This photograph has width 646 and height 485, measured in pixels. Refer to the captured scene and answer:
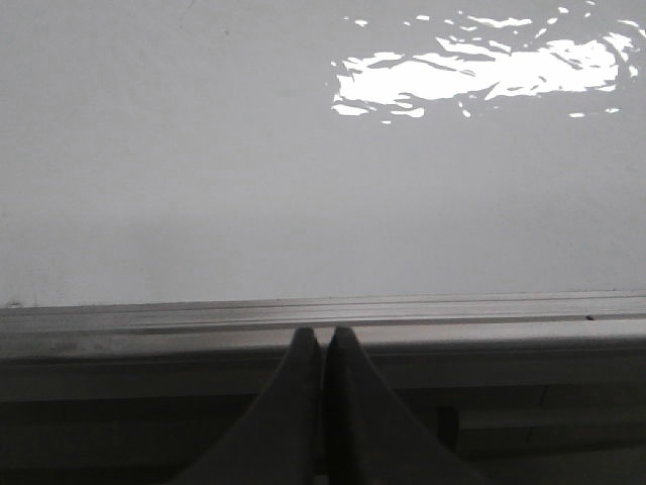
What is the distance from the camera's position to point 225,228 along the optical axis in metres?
0.19

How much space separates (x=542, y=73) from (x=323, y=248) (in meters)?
0.11

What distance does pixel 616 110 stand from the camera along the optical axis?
20.1 centimetres

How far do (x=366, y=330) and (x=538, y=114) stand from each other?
110 millimetres

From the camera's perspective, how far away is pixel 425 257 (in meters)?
0.19

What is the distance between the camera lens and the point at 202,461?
2.54 inches

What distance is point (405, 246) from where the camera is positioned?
19.1 cm

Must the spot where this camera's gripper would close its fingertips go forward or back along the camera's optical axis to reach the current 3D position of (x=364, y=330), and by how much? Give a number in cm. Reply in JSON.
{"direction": "forward", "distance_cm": 6.8}

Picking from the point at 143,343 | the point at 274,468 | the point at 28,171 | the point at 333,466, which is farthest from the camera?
the point at 28,171

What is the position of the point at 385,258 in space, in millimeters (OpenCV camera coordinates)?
(23, 14, 190)

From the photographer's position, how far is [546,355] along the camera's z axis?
0.18m

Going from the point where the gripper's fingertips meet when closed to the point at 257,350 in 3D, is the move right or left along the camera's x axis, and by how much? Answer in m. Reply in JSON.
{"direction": "left", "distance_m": 0.023}

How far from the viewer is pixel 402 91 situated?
20.2cm

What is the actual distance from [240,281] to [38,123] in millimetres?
101

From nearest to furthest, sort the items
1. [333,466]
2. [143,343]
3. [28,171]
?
1. [333,466]
2. [143,343]
3. [28,171]

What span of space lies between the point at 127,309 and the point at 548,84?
0.609 feet

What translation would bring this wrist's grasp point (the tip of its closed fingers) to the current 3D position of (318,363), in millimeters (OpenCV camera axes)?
(-1, -6, -22)

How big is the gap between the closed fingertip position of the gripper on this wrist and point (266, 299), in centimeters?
7.3

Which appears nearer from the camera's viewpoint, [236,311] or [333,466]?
[333,466]

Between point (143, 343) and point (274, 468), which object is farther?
point (143, 343)

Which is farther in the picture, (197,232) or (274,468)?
(197,232)

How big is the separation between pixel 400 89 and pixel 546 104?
5.9cm

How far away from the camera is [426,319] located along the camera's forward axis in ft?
0.61

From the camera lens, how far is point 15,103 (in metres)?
0.20

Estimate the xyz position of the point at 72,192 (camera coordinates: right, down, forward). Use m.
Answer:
(-0.097, -0.011, 0.193)

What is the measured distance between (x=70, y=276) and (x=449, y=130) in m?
0.16

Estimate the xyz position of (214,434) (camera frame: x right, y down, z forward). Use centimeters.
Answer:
(-4.2, 8.2, 19.2)
